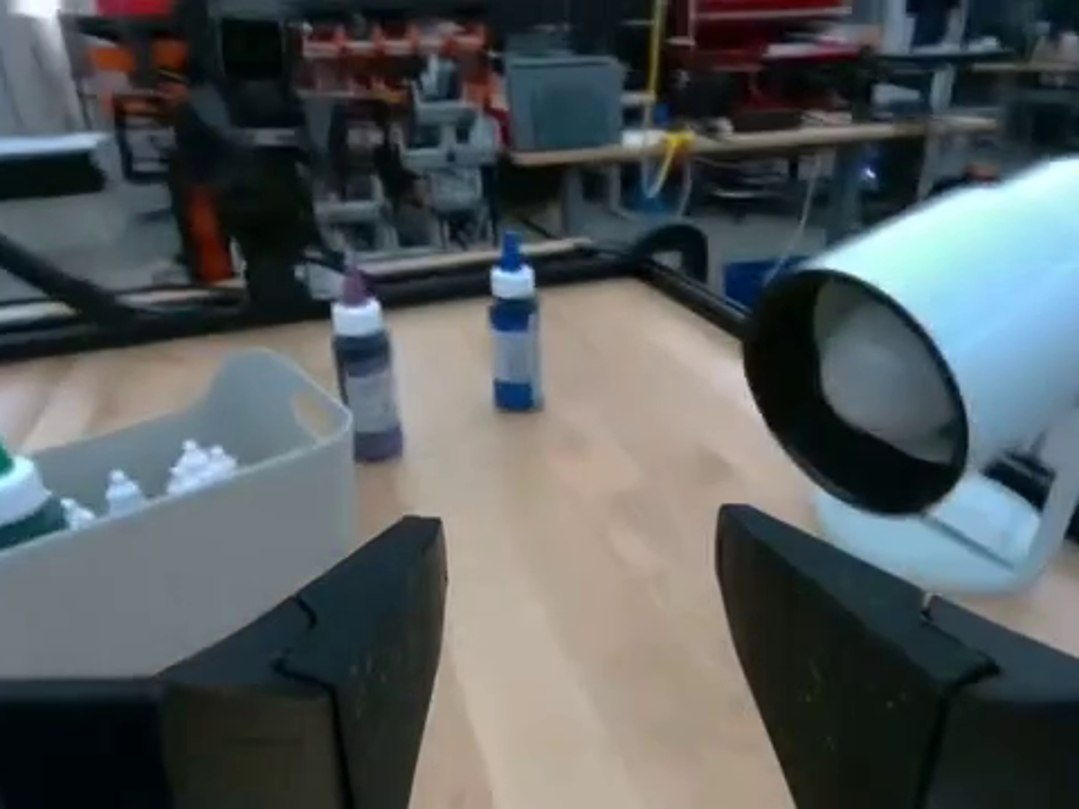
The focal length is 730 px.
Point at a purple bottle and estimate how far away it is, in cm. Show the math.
Position in the image: (363, 340)
Opposite edges: (351, 268), (376, 459)
Apparent size = sqrt((376 - 351)^2 + (459 - 268)^2) = 193 px
Physical size: about 11.5 cm
Distance = focal length * physical size / apparent size = 730 * 11.5 / 193 = 43.5 cm
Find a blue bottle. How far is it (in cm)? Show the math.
Position in the image: (513, 277)
Opposite edges: (511, 232), (518, 409)
Apparent size = sqrt((518 - 511)^2 + (409 - 232)^2) = 177 px
Physical size: about 11.8 cm
Distance = focal length * physical size / apparent size = 730 * 11.8 / 177 = 48.7 cm
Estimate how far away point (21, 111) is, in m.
3.867
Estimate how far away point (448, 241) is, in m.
2.151
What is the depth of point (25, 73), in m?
3.823
